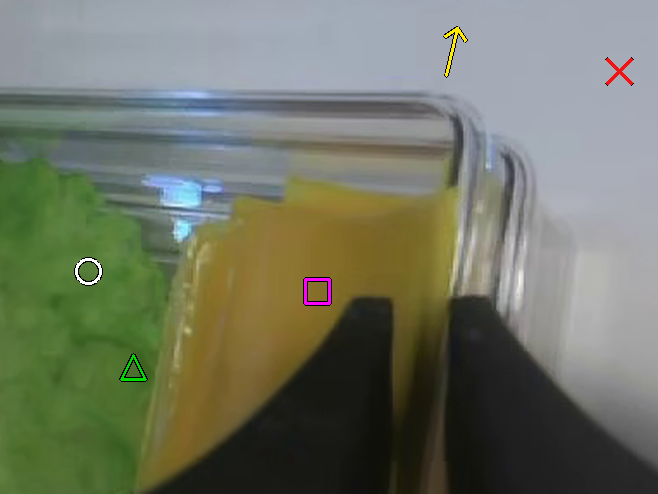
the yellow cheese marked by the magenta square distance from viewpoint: 0.17 meters.
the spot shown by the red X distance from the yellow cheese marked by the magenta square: 0.09 meters.
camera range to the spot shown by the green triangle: 0.21 meters.
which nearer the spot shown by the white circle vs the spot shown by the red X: The spot shown by the red X.
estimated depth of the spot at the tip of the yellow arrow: 0.21 meters.
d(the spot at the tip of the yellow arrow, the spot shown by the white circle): 0.11 meters.
